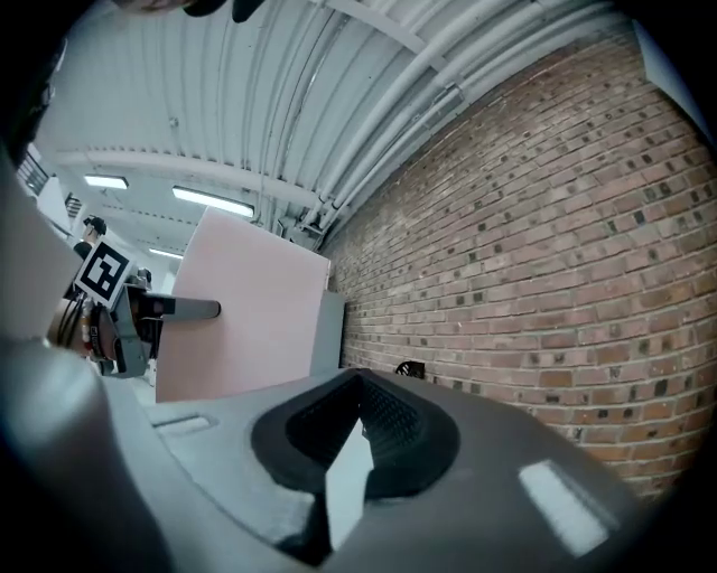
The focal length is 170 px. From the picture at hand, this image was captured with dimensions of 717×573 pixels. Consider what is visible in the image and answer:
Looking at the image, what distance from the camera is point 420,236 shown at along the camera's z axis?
94.8cm

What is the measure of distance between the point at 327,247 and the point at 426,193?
1.875 metres

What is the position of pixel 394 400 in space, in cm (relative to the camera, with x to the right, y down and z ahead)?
(1.8, 5.7, 7.2)

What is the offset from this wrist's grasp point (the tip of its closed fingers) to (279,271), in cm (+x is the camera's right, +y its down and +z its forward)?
(-12.1, -7.3, 15.3)

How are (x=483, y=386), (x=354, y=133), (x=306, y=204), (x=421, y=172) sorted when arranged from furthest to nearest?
1. (x=306, y=204)
2. (x=354, y=133)
3. (x=421, y=172)
4. (x=483, y=386)

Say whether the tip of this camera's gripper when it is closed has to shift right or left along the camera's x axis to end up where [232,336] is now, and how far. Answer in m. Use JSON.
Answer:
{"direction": "left", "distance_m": 0.181}

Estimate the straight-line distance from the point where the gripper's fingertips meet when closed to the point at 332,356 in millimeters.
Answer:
1341

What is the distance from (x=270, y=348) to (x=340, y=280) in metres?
1.634

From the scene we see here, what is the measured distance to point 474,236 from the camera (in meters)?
0.653

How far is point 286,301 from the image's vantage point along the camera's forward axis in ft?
0.877

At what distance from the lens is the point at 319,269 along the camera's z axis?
12.08 inches

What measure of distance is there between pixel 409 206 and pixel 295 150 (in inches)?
58.24

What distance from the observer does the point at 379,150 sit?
1.142 m

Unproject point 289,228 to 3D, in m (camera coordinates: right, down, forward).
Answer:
(-1.084, -0.861, 2.483)

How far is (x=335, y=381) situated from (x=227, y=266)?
225 mm

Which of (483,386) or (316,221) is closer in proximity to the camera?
(483,386)

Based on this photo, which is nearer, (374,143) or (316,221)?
(374,143)

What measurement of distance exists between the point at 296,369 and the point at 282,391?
23.1cm

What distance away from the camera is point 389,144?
1.107 metres

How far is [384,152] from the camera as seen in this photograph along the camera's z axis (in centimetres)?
117.5

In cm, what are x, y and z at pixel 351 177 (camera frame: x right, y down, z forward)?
(-7.0, -99.5, 143.1)

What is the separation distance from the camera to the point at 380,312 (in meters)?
1.127

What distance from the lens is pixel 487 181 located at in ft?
1.997

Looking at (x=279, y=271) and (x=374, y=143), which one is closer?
(x=279, y=271)

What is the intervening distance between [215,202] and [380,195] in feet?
6.766

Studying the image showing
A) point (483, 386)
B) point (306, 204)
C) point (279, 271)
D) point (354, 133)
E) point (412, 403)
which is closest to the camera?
point (412, 403)

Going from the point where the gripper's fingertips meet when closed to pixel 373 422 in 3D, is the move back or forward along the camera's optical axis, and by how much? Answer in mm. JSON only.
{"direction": "back", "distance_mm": 22}
